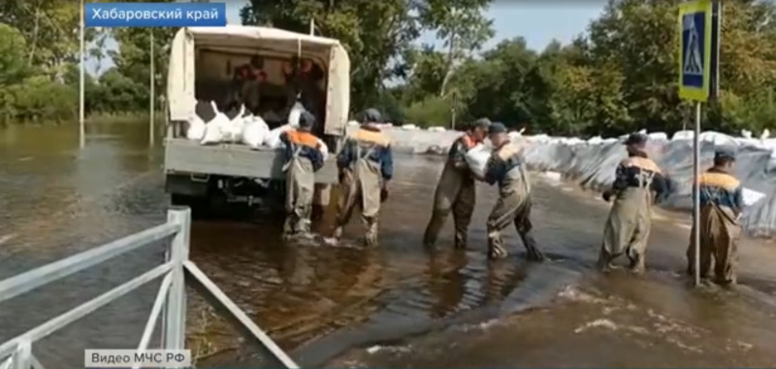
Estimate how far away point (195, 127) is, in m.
12.53
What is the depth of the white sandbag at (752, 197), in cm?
1374.2
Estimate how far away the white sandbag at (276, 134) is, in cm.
1247.7
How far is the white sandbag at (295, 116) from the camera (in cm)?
1380.5
